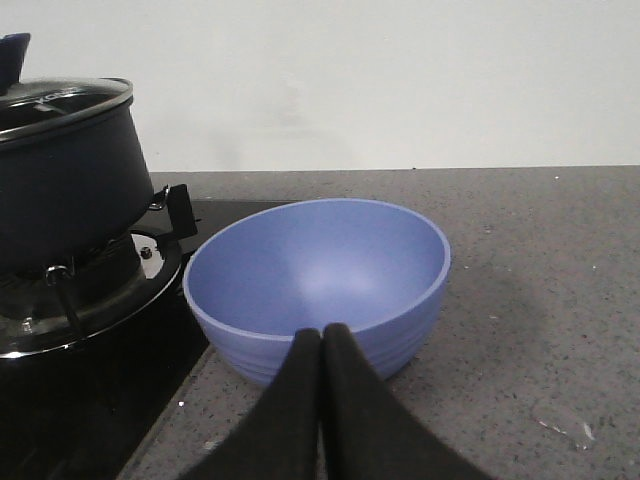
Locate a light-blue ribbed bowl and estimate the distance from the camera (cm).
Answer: (316,285), 33.3 cm
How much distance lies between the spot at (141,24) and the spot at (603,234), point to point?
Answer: 53.5 cm
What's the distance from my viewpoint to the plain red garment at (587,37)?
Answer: Plain red garment not found
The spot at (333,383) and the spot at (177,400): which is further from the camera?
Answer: The spot at (177,400)
